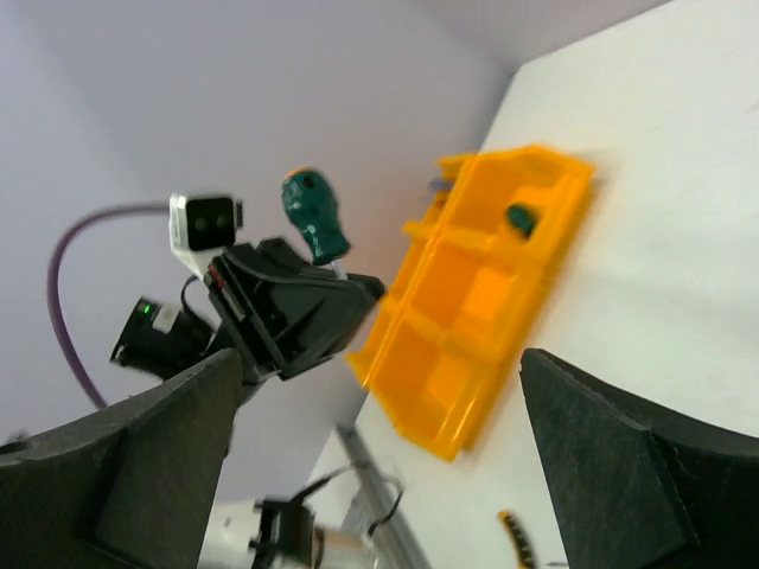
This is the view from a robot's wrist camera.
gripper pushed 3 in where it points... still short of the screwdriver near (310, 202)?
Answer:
yes
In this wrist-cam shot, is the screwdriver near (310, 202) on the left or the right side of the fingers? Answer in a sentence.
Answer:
To grasp the screwdriver near (310, 202), the jaws have to slide left.
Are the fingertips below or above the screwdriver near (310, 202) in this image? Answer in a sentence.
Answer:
The fingertips appear below the screwdriver near (310, 202) in the image.
